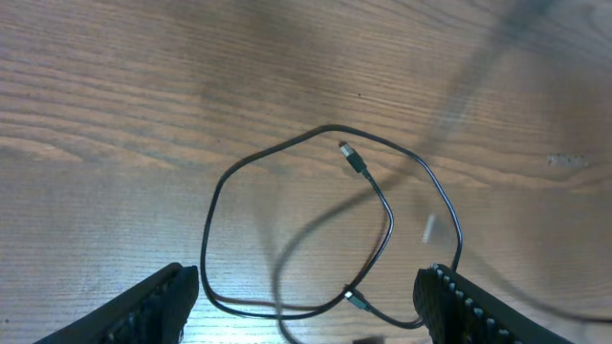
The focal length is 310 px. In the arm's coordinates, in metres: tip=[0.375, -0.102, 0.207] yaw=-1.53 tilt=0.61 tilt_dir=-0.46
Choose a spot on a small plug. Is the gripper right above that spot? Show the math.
Small plug: pixel (354, 158)
Spot straight below the gripper: (234, 222)
Offset right in the image ≈ 0.125 m
Offset up in the image ≈ 0.067 m
Image right, in the arm's axes = (cos(yaw), sin(yaw)) = (cos(-1.53), sin(-1.53)) = (0.041, -0.999)
Image up, in the arm's axes = (-sin(yaw), cos(yaw)) = (0.999, 0.041)
Move = offset right × image right + offset up × image up = 0.125 × (0.041, -0.999) + 0.067 × (0.999, 0.041) = (0.072, -0.122) m
Goal = tip + move = (0.375, -0.102) + (0.072, -0.122) = (0.447, -0.224) m
Distance to move = √(0.072² + (-0.122)²) = 0.142 m
Lined up (within 0.02 m)? 0.142 ≥ 0.02, so no
